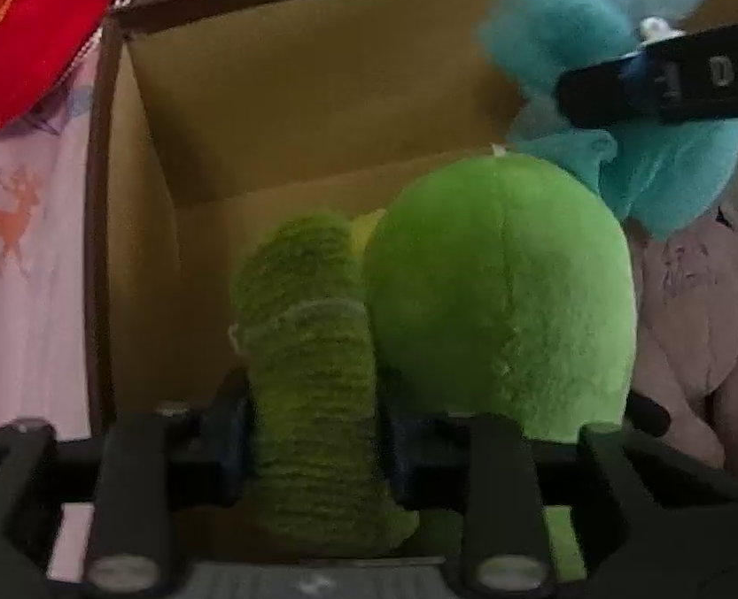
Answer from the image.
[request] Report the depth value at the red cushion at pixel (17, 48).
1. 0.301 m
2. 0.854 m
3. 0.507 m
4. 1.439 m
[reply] 1
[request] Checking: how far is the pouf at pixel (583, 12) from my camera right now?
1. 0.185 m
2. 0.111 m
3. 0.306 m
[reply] 1
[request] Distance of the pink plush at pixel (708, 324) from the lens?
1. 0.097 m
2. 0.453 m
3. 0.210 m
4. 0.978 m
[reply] 3
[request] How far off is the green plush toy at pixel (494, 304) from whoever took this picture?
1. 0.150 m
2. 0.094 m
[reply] 1
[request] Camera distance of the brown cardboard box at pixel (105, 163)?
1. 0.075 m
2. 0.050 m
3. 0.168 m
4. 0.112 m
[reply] 3
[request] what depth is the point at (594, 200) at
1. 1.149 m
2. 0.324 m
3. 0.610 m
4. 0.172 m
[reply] 4
